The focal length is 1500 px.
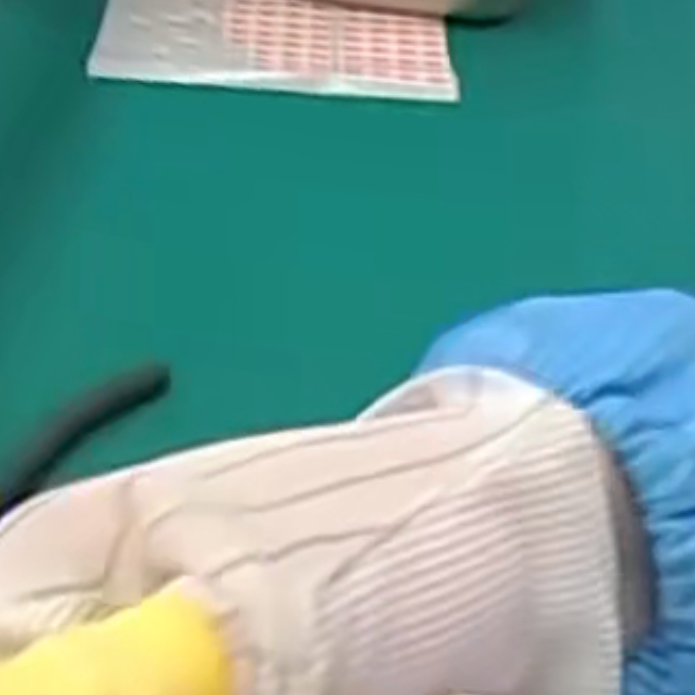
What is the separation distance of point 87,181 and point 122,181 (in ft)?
0.058

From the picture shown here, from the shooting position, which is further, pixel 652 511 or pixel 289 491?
pixel 652 511

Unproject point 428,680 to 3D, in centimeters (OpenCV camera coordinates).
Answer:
(1.1, 4.4, 19.8)

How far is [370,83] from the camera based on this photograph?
0.637m

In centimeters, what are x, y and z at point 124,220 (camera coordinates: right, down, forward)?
(-10.6, -6.1, 72.9)

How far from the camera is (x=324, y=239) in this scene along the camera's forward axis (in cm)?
70.5

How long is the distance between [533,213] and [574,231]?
0.068 feet

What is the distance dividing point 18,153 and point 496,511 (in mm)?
553

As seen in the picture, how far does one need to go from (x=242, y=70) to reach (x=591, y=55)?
0.490ft

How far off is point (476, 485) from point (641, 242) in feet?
1.605

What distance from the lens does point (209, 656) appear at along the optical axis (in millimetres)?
177

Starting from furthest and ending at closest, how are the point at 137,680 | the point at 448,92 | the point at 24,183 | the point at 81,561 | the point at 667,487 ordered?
the point at 24,183 > the point at 448,92 > the point at 667,487 > the point at 81,561 > the point at 137,680

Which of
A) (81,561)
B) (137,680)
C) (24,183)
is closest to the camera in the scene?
(137,680)

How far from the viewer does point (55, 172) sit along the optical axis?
0.721 metres

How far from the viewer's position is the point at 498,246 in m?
0.694

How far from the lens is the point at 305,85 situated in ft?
2.089

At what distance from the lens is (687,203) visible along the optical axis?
65.3cm

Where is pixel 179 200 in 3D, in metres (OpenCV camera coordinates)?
(-0.078, -0.068, 0.710)

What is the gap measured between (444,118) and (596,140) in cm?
6.7

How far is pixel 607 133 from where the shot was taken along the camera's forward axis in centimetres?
64.6

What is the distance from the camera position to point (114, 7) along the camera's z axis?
26.72 inches

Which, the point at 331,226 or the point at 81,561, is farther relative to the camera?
the point at 331,226

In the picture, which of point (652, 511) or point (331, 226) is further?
point (331, 226)
